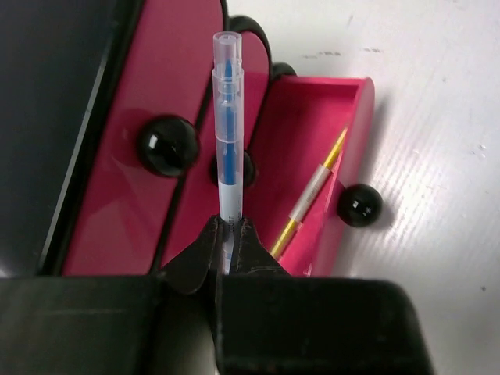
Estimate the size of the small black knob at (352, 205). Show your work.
Physical size ≈ 2.9 cm
Opposite edges: (337, 205), (382, 205)
Size in pixels = 382 - 337 = 45 px
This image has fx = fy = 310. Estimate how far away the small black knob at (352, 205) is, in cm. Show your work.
Distance = focal length × physical size / size in pixels = 310 × 2.9 / 45 = 20.0 cm
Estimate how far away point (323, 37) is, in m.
0.282
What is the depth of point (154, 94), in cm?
14.7
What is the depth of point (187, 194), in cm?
18.4
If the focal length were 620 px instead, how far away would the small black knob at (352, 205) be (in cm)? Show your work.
Distance = focal length × physical size / size in pixels = 620 × 2.9 / 45 = 40.0 cm
